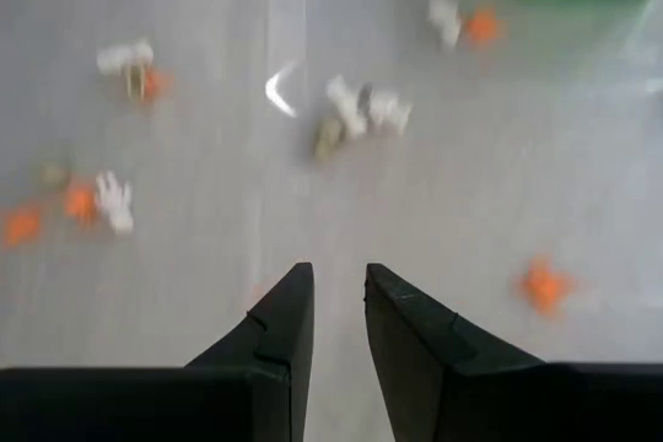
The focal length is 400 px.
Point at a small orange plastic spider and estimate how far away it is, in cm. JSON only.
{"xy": [81, 194], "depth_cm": 23.0}
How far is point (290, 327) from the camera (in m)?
0.070
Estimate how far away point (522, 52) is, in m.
0.249
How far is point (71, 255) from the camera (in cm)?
22.1
